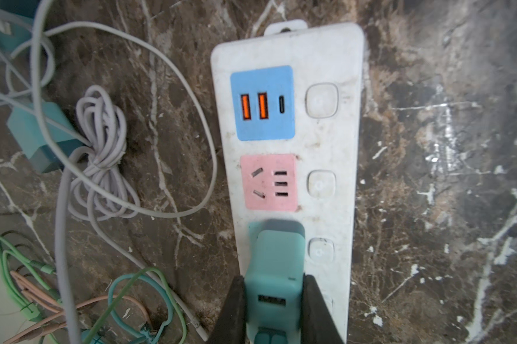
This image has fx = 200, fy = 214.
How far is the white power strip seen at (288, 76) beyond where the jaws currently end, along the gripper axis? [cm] 4.4 centimetres in the pointing direction.
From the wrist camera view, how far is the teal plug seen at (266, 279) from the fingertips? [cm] About 2.0 centimetres.
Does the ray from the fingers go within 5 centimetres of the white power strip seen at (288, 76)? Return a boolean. false
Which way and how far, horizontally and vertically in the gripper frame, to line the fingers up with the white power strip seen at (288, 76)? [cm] Go 0.7 centimetres right and 8.5 centimetres up.
